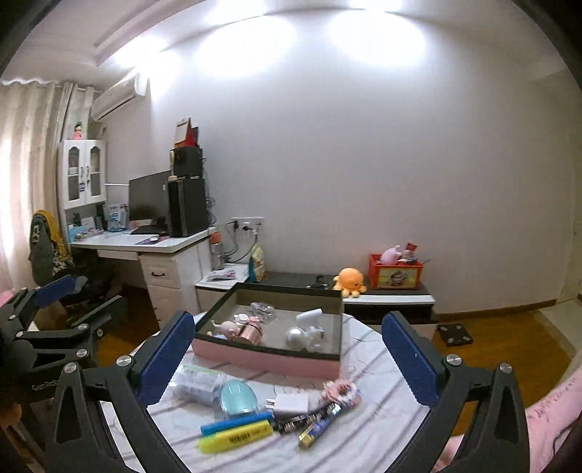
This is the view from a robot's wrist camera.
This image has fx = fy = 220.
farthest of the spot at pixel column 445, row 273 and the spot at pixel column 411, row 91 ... The spot at pixel column 445, row 273.
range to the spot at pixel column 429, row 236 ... 1.3 m.
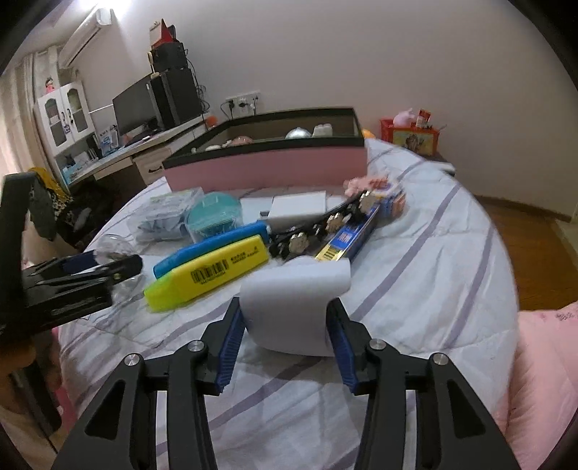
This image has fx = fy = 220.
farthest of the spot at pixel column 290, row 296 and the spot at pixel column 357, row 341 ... The spot at pixel column 290, row 296.
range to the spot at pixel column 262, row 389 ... 0.1 m.
